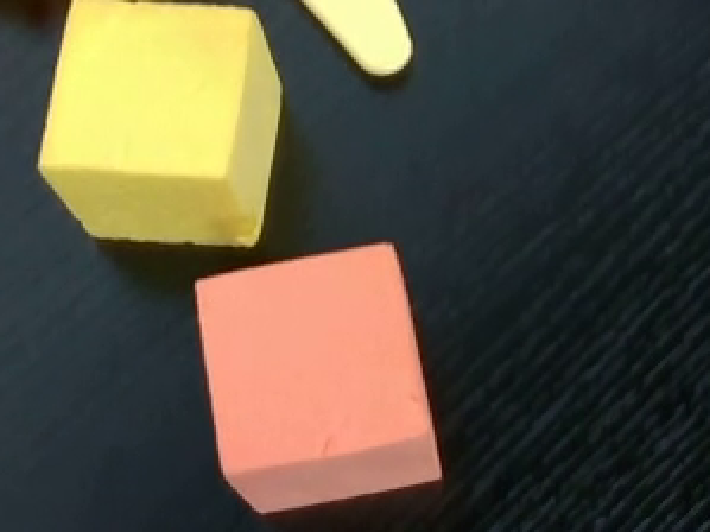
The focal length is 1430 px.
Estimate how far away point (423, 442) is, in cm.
23.8
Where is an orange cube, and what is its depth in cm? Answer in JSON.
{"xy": [312, 352], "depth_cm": 23.9}
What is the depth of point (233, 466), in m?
0.23
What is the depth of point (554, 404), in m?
0.27
